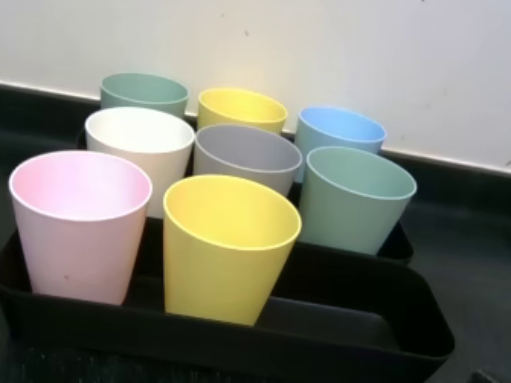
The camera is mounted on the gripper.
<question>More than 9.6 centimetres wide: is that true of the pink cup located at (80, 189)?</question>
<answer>No</answer>
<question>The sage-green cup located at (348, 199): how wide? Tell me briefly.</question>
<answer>To grasp the sage-green cup located at (348, 199), the gripper must open about 6.7 centimetres.</answer>
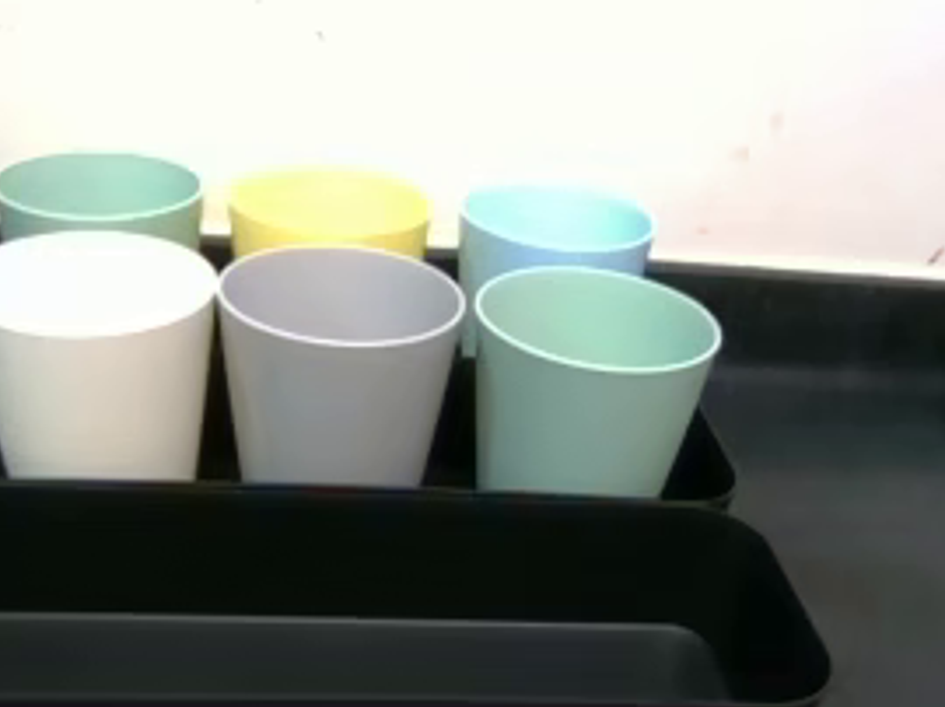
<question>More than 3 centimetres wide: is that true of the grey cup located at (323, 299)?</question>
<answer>Yes</answer>
